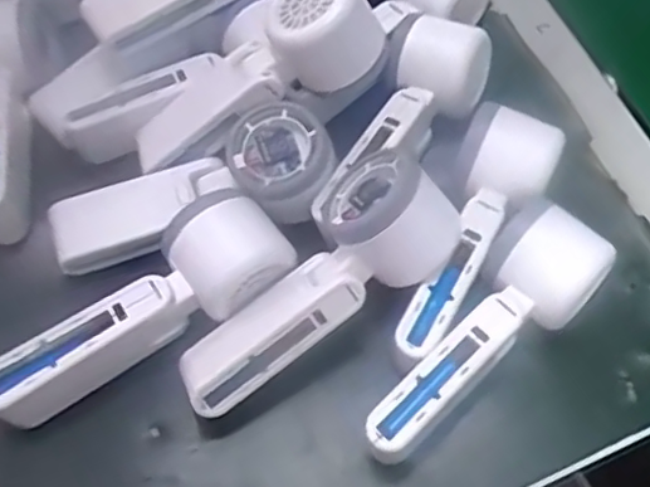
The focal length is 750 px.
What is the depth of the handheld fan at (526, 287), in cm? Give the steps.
Edge pixels: (573, 215), (386, 463)
Real size ≈ 16.6 cm
Apparent size = √((573 − 386)² + (463 − 215)²) = 311 px
Depth = focal length × real size ÷ apparent size = 750 × 16.6 ÷ 311 = 40.0 cm
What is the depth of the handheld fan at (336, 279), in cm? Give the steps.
Edge pixels: (189, 401), (450, 201)
Real size ≈ 17.2 cm
Apparent size = √((450 − 189)² + (401 − 201)²) = 329 px
Depth = focal length × real size ÷ apparent size = 750 × 17.2 ÷ 329 = 39.2 cm
